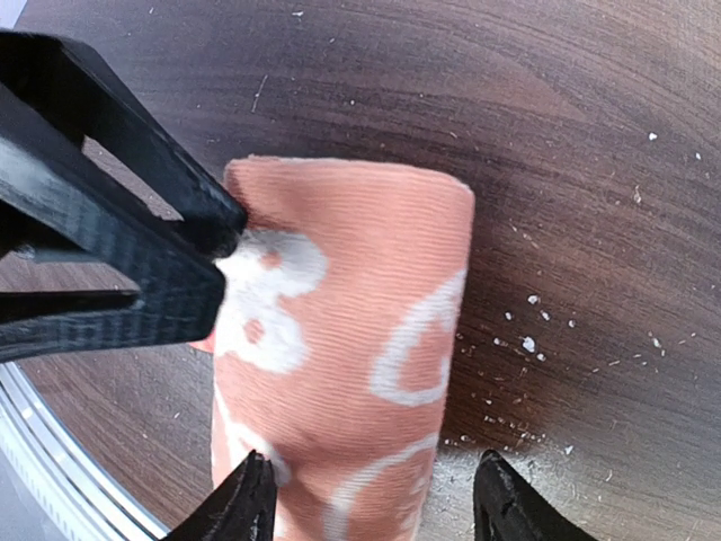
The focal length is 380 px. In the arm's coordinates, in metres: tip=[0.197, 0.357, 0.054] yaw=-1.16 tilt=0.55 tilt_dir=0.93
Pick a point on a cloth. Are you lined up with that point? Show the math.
Cloth: at (331, 338)
Spot straight below the gripper: (372, 472)
Error right in the picture ≈ -0.006 m
Error up in the picture ≈ 0.038 m
Picture right, in the arm's axes = (cos(yaw), sin(yaw)) = (cos(-1.16), sin(-1.16)) = (0.399, -0.917)
Picture up, in the arm's axes = (-sin(yaw), cos(yaw)) = (0.917, 0.399)
Move = error right · picture right + error up · picture up = -0.006 · (0.399, -0.917) + 0.038 · (0.917, 0.399) = (0.032, 0.021) m
Target = tip + move = (0.197, 0.357) + (0.032, 0.021) = (0.229, 0.378) m
Length of the move = √(0.032² + 0.021²) = 0.038 m
Lined up (within 0.02 m)? 0.038 ≥ 0.02, so no
